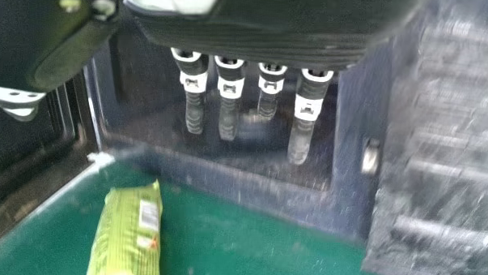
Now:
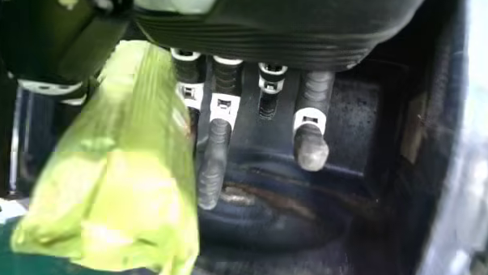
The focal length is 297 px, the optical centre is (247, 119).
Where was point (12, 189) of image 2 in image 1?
[99, 144]
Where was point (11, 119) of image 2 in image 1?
[87, 98]
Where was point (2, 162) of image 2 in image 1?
[87, 128]
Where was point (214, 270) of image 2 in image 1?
[231, 164]
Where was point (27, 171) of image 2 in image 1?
[107, 129]
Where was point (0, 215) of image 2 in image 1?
[95, 165]
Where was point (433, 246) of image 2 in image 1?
[337, 137]
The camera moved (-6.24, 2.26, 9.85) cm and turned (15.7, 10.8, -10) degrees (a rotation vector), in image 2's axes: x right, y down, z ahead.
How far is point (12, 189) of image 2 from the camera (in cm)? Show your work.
In image 1: (99, 144)
Lens distortion: too large to triangulate
Depth ≈ 22.5 cm
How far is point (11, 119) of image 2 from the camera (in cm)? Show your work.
In image 1: (87, 98)
Lens distortion: too large to triangulate
Depth ≈ 22.2 cm
